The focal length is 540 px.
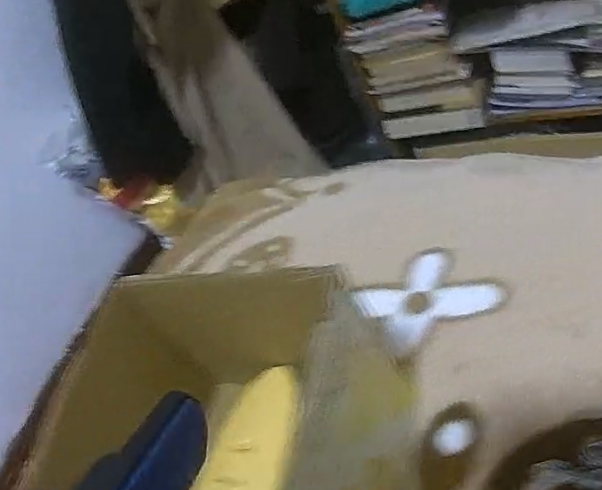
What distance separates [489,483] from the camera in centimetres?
22.8

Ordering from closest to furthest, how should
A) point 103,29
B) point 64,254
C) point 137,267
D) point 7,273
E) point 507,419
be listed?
1. point 507,419
2. point 103,29
3. point 7,273
4. point 64,254
5. point 137,267

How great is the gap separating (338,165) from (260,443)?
0.95 metres

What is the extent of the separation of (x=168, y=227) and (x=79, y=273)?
0.26 metres

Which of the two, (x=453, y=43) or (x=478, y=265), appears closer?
(x=478, y=265)

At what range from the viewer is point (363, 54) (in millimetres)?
985

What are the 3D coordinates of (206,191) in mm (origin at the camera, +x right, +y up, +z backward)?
(-206, 112, -1143)

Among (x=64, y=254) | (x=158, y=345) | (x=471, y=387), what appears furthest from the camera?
(x=64, y=254)

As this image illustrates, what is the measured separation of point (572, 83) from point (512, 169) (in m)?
0.64

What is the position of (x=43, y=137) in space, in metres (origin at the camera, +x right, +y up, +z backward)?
(-0.593, 0.233, -1.099)

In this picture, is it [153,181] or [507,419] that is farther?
[153,181]

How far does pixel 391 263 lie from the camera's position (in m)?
0.37

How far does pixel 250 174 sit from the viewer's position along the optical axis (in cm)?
117.7

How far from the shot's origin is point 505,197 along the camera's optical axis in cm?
36.9

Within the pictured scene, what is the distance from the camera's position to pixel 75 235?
119.2 centimetres

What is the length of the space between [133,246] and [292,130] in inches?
21.19

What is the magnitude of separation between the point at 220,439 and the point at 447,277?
175 millimetres

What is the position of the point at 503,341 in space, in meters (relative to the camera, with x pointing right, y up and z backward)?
(0.111, -0.054, -0.280)

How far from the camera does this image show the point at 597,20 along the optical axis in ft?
2.58

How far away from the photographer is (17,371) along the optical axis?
1076 mm

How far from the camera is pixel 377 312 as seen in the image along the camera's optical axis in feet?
1.12

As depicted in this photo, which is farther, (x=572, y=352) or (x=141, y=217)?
(x=141, y=217)

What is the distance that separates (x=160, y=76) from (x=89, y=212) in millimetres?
403
